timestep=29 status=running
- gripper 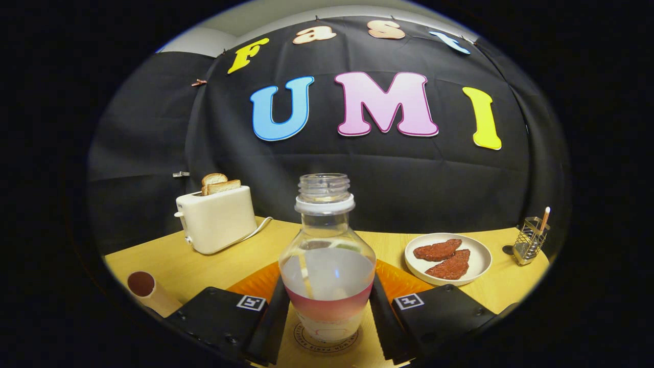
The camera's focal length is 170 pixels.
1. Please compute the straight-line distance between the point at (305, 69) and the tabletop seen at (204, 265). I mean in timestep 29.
About 32.6 inches
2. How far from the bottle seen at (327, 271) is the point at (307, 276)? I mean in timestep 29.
About 0.5 inches
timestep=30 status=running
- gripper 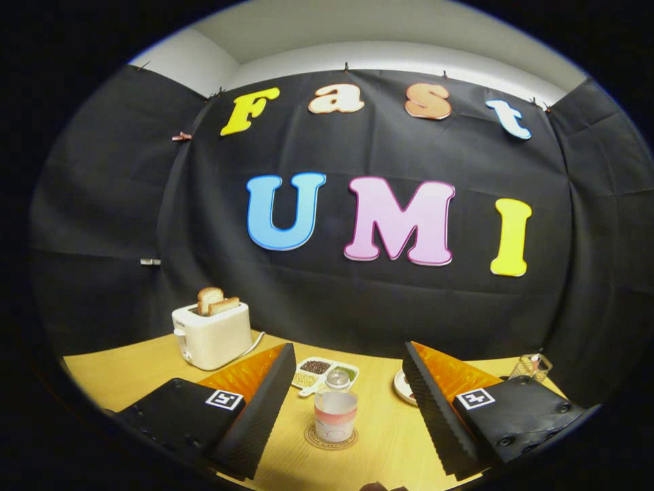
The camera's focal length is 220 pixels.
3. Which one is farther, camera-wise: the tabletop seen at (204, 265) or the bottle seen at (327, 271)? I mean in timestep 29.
The tabletop
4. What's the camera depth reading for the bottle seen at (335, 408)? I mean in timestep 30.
About 8.5 inches
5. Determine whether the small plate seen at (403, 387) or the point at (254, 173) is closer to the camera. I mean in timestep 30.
The small plate seen at (403, 387)
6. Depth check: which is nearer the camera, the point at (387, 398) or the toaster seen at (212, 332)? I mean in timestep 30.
The point at (387, 398)
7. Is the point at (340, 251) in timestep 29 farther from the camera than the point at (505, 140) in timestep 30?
No
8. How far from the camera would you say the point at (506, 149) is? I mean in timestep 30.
About 21.8 inches
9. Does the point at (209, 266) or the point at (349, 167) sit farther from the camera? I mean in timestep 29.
The point at (349, 167)
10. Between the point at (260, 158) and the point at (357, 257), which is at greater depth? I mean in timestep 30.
The point at (260, 158)
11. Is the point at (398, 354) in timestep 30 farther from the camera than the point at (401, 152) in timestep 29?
Yes
